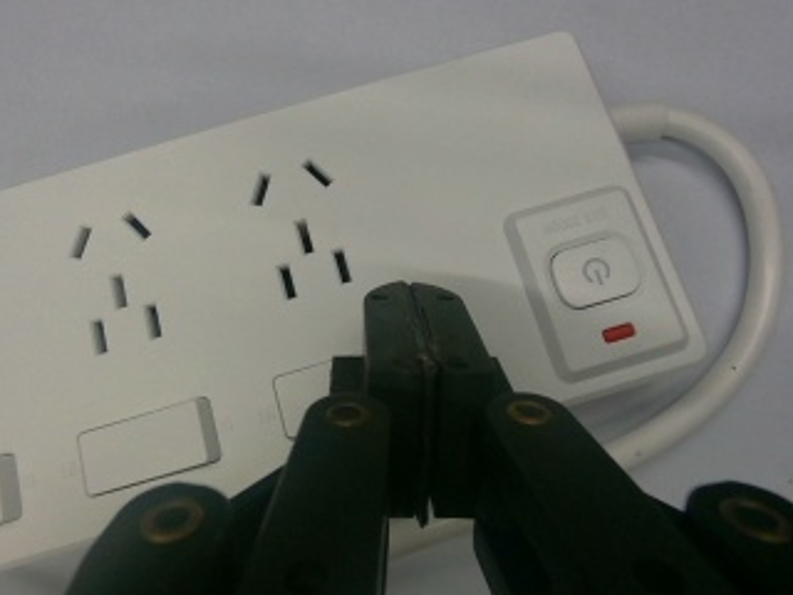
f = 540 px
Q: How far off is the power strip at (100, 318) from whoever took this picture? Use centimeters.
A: 12.1 cm
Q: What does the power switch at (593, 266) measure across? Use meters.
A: 0.012 m
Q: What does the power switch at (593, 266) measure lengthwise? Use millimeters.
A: 17 mm
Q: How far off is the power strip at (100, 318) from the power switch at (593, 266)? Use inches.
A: 4.3 in
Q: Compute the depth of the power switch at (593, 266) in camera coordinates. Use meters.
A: 0.115 m
